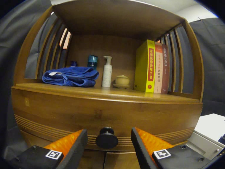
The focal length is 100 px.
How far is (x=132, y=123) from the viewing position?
18.8cm

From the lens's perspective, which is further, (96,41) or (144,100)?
(96,41)

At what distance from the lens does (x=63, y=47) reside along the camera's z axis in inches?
19.87

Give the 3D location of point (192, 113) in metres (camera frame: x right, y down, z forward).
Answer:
(0.240, 0.092, 0.204)

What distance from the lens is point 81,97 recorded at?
7.20 inches

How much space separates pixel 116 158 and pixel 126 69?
0.54 m

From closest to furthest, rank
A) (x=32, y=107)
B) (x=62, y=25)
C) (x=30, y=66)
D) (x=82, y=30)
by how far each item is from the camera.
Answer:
(x=32, y=107)
(x=62, y=25)
(x=82, y=30)
(x=30, y=66)

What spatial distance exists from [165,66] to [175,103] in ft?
0.95

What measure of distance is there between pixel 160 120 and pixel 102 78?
429 millimetres

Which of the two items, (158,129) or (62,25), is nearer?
(158,129)

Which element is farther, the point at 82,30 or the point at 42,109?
the point at 82,30

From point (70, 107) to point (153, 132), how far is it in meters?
0.20

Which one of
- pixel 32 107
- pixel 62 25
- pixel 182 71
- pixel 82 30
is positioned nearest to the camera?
pixel 32 107

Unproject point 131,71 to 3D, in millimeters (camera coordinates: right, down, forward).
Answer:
(118, -98, 603)

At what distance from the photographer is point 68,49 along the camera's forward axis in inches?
22.21

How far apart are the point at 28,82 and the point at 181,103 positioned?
474 millimetres

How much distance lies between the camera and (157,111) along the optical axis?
193 mm

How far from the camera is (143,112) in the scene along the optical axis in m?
0.19

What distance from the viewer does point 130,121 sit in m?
0.19

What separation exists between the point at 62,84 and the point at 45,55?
0.22 metres

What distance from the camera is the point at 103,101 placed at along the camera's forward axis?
0.18 metres

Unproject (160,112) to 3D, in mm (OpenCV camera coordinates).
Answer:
(110, 70, 193)

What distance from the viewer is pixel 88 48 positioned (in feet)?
1.93
